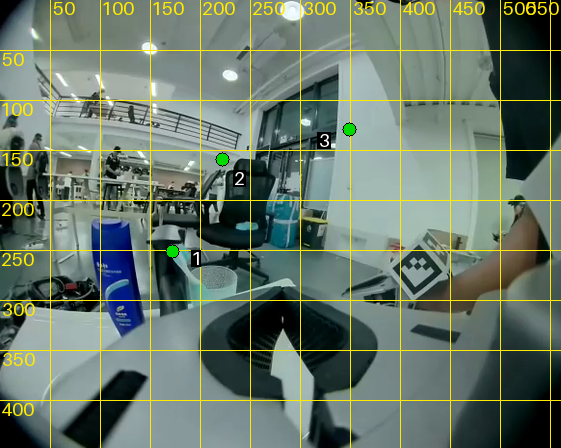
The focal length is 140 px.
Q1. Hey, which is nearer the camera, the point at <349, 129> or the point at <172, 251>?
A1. The point at <172, 251>

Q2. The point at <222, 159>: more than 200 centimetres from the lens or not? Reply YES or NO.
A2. YES

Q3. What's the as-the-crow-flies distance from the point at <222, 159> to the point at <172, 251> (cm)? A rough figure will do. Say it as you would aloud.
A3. Five hundred eighty-nine centimetres

